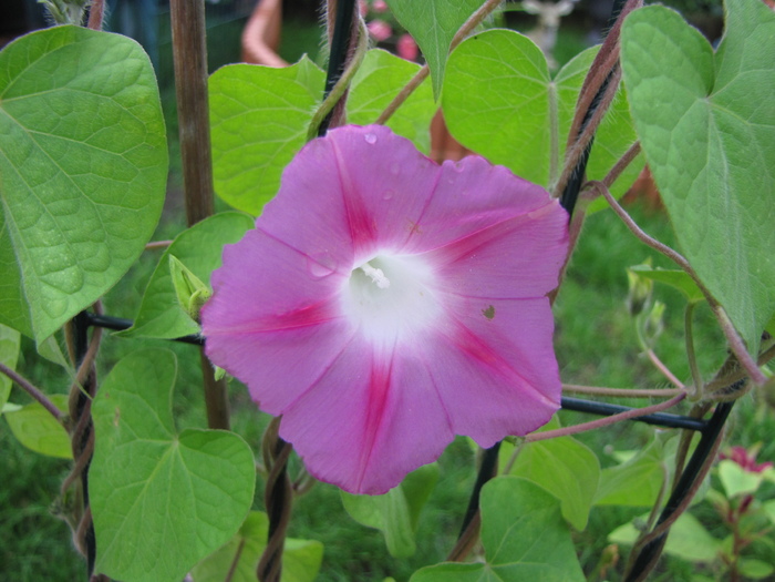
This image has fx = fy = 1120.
How much distance separates the camera from the large green leaf located at 527,110? Answer in a sentence.
From the look of it, the large green leaf located at 527,110 is 10.7in from the camera.
Which is nearer to us in this shot, the black plastic coated wire located at 568,401 or point 403,439? Answer in a sentence.
When the black plastic coated wire located at 568,401 and point 403,439 are compared by distance to the camera, the closer is point 403,439.
From where this photo was taken, how far away is point 534,215? Answer in a sentence.
In this image, the depth of point 534,215 is roughly 8.4in.
Quick one: depth of point 57,129? Answer in a sentence.
Point 57,129 sits 8.7in from the camera.
dist the black plastic coated wire located at 568,401 to the large green leaf located at 527,110? Answer in a sentence.
A string stretched from the black plastic coated wire located at 568,401 to the large green leaf located at 527,110 would measure 2.8in.
I want to know how far point 529,245 is from the camera. Answer in a sentence.
The z-distance from the camera to point 529,245 is 8.5in.
